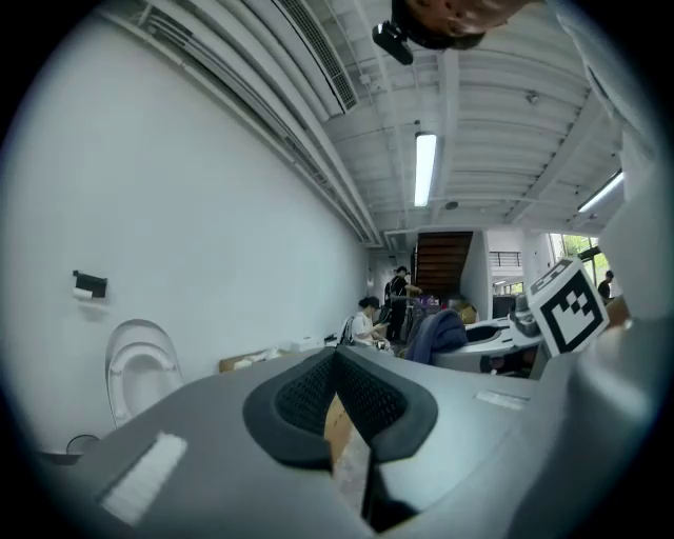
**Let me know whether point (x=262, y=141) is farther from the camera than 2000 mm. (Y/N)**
N

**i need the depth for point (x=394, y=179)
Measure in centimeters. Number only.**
203.2

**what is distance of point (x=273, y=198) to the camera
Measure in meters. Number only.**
1.337

